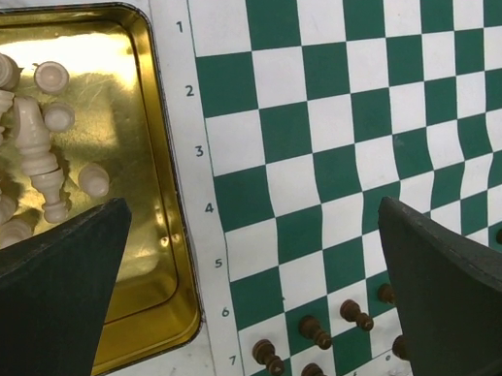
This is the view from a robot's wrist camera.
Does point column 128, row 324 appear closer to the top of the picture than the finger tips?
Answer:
No.
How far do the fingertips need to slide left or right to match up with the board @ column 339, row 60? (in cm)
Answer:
For the board @ column 339, row 60: 5.6 centimeters to the right.
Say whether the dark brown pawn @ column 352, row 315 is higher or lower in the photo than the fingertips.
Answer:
In the photo, the dark brown pawn @ column 352, row 315 appears lower than the fingertips.
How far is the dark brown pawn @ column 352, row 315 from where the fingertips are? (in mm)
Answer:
About 209 millimeters straight-line.
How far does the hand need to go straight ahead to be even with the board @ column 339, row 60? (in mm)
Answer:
Estimated 161 millimeters.
